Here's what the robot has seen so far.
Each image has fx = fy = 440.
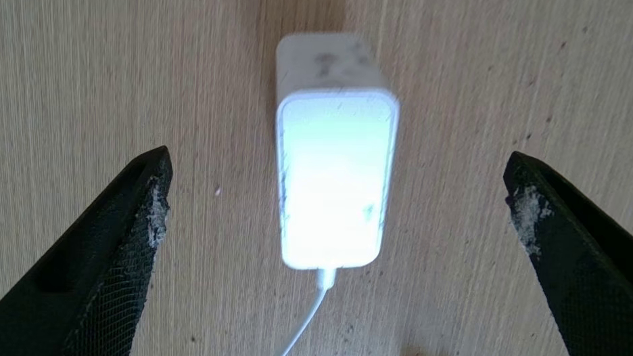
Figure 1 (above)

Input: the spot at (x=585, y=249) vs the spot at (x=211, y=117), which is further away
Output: In this photo, of the spot at (x=585, y=249) and the spot at (x=211, y=117), the more distant one is the spot at (x=211, y=117).
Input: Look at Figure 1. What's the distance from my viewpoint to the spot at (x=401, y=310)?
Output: The spot at (x=401, y=310) lies at roughly 210 millimetres from the camera.
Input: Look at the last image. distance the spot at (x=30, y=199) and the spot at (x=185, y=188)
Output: The distance of the spot at (x=30, y=199) from the spot at (x=185, y=188) is about 67 millimetres.
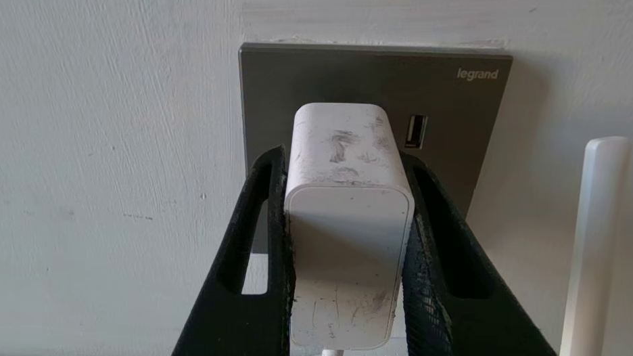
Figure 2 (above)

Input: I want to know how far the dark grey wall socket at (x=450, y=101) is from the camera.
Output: From the viewpoint of this photo, the dark grey wall socket at (x=450, y=101) is 151 millimetres away.
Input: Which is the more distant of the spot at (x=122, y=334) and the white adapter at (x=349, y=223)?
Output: Depth comparison of the spot at (x=122, y=334) and the white adapter at (x=349, y=223): the farther is the spot at (x=122, y=334).
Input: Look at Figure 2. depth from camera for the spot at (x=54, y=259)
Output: The scene depth at the spot at (x=54, y=259) is 206 millimetres.
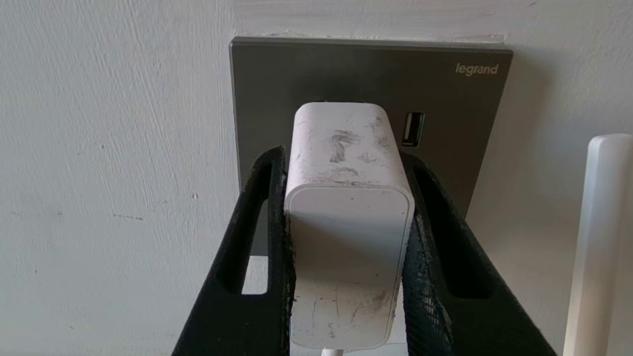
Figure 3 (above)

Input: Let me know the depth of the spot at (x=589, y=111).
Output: From where the picture was taken, the spot at (x=589, y=111) is about 156 millimetres away.
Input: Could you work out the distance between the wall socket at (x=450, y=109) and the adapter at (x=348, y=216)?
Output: The actual distance between the wall socket at (x=450, y=109) and the adapter at (x=348, y=216) is close to 67 millimetres.
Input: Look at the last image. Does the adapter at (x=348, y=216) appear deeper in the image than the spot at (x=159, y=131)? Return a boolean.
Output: False
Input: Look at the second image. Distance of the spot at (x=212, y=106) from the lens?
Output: The distance from the camera to the spot at (x=212, y=106) is 162 millimetres.
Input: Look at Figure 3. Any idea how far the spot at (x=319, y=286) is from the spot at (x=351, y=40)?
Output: As the crow flies, the spot at (x=319, y=286) to the spot at (x=351, y=40) is 76 millimetres.
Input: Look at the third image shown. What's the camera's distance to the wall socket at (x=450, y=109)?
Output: The z-distance from the camera to the wall socket at (x=450, y=109) is 148 millimetres.
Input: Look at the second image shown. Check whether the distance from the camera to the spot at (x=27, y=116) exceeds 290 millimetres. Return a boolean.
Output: False
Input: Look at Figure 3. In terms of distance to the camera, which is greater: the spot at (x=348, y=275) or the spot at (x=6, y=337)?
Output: Between the spot at (x=348, y=275) and the spot at (x=6, y=337), the more distant from the lens is the spot at (x=6, y=337).
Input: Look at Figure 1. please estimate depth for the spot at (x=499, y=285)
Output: Seen from the camera, the spot at (x=499, y=285) lies at a depth of 208 millimetres.
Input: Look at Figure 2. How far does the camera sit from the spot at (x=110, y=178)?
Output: From where the picture was taken, the spot at (x=110, y=178) is about 180 millimetres away.
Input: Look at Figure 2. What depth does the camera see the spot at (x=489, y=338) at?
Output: From where the picture was taken, the spot at (x=489, y=338) is about 72 millimetres away.
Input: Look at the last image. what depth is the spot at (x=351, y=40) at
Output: The camera's distance to the spot at (x=351, y=40) comes out to 140 millimetres.
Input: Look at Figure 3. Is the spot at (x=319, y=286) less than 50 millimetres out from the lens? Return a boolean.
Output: False
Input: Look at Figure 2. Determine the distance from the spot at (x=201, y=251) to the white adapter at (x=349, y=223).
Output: The distance of the spot at (x=201, y=251) from the white adapter at (x=349, y=223) is about 115 millimetres.
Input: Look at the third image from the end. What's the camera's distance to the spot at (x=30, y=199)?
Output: The distance between the lens and the spot at (x=30, y=199) is 186 millimetres.
